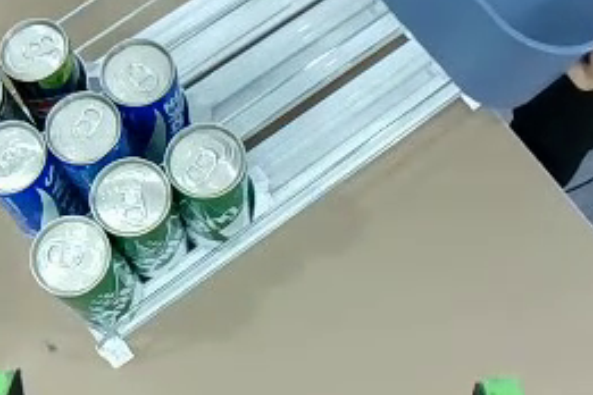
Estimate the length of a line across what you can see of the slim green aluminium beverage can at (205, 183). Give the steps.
Physical span ~ 4.3 cm
Edges: (181, 192), (245, 169)
Span in the image = sqrt((245 - 181)**2 + (192 - 169)**2) = 68 px
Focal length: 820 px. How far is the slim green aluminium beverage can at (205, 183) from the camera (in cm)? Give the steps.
Depth = focal length * physical span / span in the image = 820 * 4.3 / 68 = 51.9 cm
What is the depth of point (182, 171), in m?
0.52
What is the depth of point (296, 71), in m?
0.69
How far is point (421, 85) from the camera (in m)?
0.67
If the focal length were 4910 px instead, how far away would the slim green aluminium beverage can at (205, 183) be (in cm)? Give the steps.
Depth = focal length * physical span / span in the image = 4910 * 4.3 / 68 = 310.5 cm
